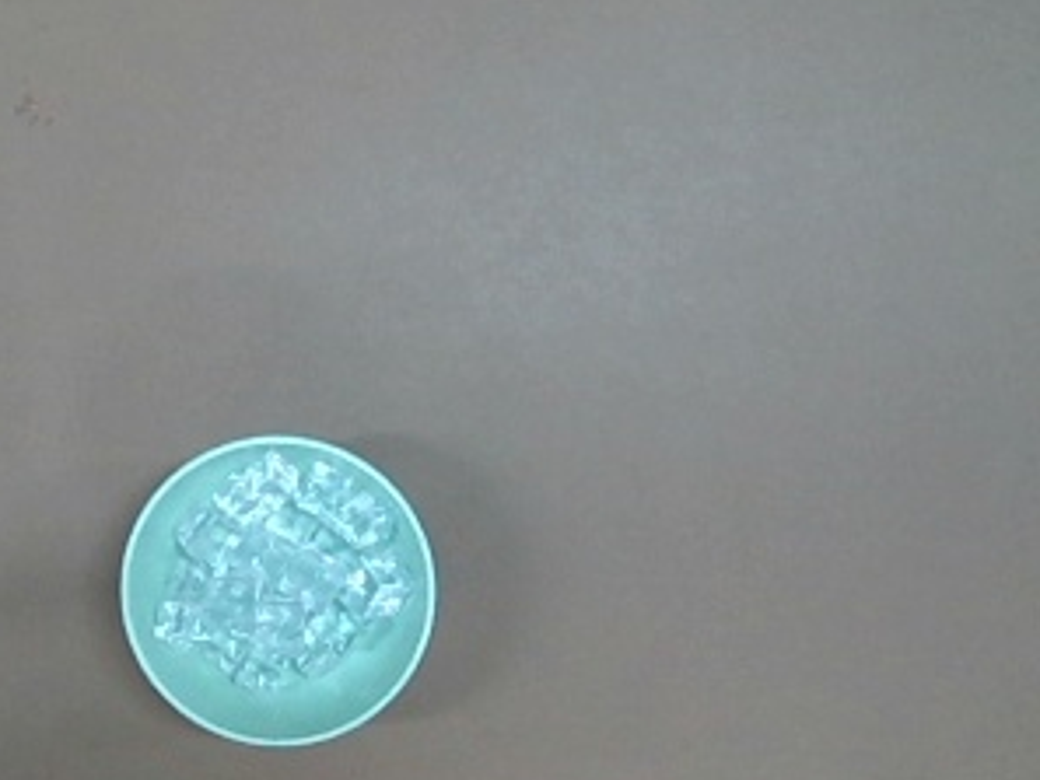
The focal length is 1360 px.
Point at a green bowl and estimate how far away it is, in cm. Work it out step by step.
Pixel: (278, 596)
Edge pixels: (120, 591), (435, 591)
Apparent size = 435 - 120 = 315 px
Physical size ≈ 13.6 cm
Depth = focal length * physical size / apparent size = 1360 * 13.6 / 315 = 58.7 cm
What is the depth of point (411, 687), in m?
0.634
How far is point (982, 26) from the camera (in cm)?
59.5
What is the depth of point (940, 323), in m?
0.612
